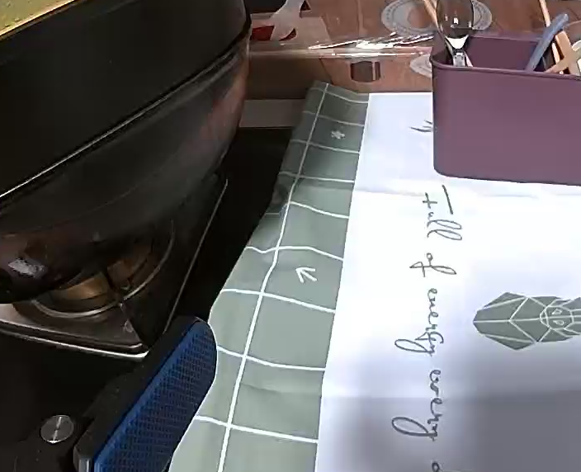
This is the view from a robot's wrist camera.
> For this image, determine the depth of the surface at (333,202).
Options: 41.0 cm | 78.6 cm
41.0 cm
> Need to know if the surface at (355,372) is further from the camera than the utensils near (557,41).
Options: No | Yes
No
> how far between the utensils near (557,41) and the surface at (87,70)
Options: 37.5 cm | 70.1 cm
37.5 cm
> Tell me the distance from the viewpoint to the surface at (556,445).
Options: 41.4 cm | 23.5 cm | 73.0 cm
23.5 cm
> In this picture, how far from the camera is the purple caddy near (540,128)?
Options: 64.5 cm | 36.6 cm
36.6 cm
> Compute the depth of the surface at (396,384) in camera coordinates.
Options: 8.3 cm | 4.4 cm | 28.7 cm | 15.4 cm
28.7 cm
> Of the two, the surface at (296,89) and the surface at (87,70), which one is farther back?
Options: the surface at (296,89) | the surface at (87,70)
the surface at (296,89)
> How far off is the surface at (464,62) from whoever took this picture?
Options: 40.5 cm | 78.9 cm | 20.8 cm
40.5 cm
